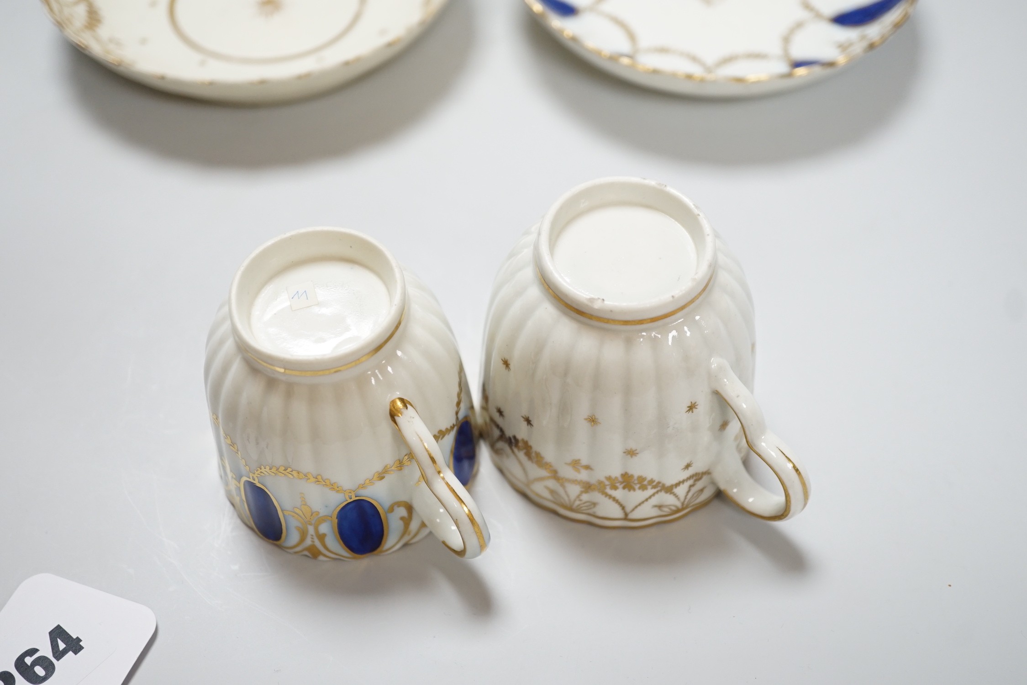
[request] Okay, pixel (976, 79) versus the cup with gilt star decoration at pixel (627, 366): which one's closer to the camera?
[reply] Going with the cup with gilt star decoration at pixel (627, 366).
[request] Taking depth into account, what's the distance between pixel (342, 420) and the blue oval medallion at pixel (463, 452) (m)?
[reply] Around 0.053 m.
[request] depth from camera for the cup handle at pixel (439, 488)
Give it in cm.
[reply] About 35.4 cm from the camera.
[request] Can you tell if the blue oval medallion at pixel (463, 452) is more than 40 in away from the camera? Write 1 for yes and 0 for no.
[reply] 0
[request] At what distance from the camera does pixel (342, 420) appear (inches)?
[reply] Pixel (342, 420) sits about 13.7 in away.
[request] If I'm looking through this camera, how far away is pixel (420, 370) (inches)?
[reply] Somewhere near 14.1 in.
